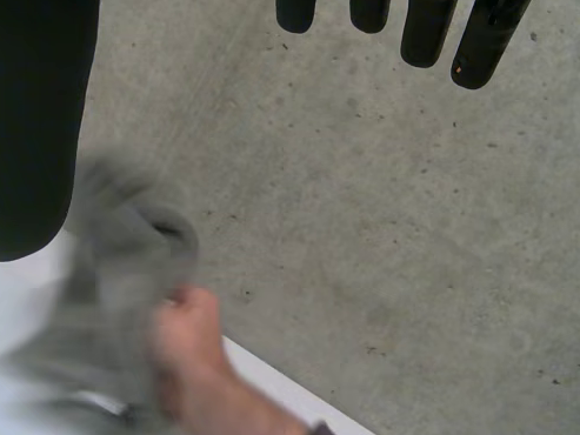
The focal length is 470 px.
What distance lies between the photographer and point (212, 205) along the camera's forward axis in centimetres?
71.0

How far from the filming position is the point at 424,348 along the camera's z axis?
2.249ft

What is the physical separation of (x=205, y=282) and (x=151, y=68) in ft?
1.12

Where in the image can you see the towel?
(107, 300)

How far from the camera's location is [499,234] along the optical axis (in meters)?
0.65

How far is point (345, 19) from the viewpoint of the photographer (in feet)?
2.12

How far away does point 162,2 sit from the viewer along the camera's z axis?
68.4 cm

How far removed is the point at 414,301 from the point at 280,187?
0.26 m

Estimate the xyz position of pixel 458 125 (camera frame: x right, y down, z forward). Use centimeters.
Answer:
(23.3, -12.8, 63.9)

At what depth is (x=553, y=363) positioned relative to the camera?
659 millimetres

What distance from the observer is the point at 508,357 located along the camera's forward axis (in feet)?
2.19

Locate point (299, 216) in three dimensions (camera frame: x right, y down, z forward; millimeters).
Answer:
(14, -2, 691)

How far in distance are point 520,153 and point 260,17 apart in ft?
1.36

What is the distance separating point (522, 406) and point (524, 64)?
1.563ft

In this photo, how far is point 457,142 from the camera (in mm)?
642
